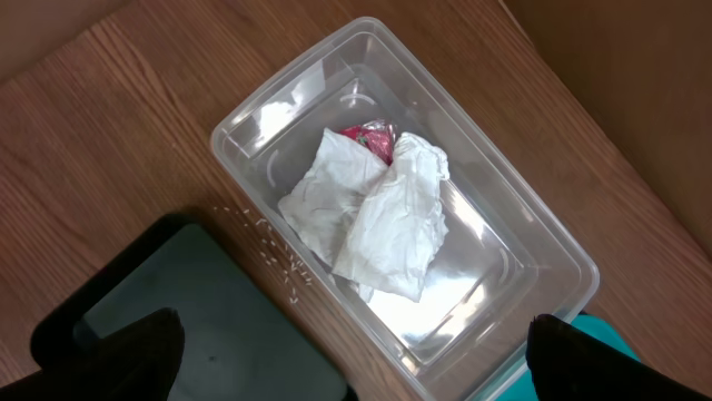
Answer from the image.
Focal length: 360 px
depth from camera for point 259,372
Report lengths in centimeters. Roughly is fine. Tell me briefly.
Measured from the camera, point 259,372 is 37 cm away.
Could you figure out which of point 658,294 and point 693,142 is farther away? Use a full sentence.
Of the two, point 658,294 and point 693,142, the farther is point 658,294.
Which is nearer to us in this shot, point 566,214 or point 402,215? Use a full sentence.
When point 566,214 and point 402,215 are compared by distance to the camera, the closer is point 402,215.
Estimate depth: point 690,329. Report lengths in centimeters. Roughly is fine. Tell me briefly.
Point 690,329 sits 42 cm from the camera.
